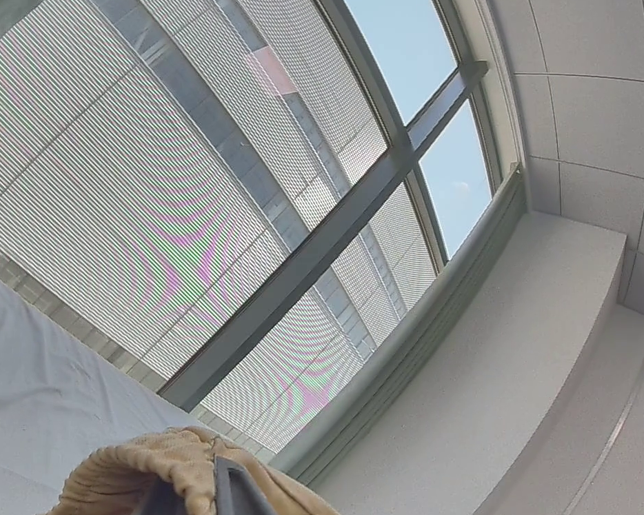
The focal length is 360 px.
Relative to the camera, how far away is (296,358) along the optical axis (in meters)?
1.716

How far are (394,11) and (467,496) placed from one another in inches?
98.04

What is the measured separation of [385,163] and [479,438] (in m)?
1.530

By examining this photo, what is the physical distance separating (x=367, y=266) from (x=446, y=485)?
4.042 feet

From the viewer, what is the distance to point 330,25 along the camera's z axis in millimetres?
1474

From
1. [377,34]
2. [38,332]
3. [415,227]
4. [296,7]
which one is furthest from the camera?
[415,227]

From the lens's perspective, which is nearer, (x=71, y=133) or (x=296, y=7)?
(x=71, y=133)

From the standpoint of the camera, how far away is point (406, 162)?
5.981ft

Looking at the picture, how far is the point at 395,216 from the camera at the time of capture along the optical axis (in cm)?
198.9

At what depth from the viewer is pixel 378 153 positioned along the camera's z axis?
1.884m

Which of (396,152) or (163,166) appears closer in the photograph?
(163,166)

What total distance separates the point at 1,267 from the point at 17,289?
3.61 inches

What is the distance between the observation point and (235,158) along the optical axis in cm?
132.0

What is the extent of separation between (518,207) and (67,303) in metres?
2.933

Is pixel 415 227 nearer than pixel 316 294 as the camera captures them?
No

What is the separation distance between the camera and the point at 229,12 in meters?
1.159

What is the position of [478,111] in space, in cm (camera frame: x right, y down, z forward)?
(108.8, -95.7, 237.0)

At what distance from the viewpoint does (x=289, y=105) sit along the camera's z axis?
56.57 inches

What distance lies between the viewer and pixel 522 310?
2299 millimetres

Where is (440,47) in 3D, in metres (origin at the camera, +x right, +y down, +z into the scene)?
(0.793, -1.256, 2.087)

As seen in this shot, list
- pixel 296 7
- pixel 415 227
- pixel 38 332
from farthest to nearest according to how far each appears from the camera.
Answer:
pixel 415 227 → pixel 296 7 → pixel 38 332

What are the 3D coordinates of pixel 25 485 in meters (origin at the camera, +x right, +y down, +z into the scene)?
(-0.376, 0.318, 0.312)

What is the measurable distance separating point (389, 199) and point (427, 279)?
69.7 cm
